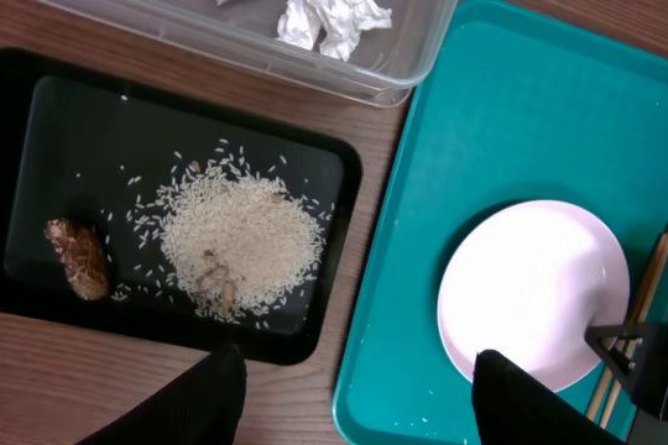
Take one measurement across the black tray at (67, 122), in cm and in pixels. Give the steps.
True size ≈ 19.9 cm
Edge pixels: (114, 332), (177, 95)
Apparent size = √((177 − 114)² + (332 − 95)²) = 245 px
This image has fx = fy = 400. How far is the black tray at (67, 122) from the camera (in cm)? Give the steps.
Distance = focal length × true size ÷ apparent size = 400 × 19.9 ÷ 245 = 32.5 cm
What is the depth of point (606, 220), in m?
0.386
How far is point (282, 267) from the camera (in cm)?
34.6
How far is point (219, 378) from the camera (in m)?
0.079
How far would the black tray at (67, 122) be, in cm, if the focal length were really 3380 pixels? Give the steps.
Distance = focal length × true size ÷ apparent size = 3380 × 19.9 ÷ 245 = 274.5 cm
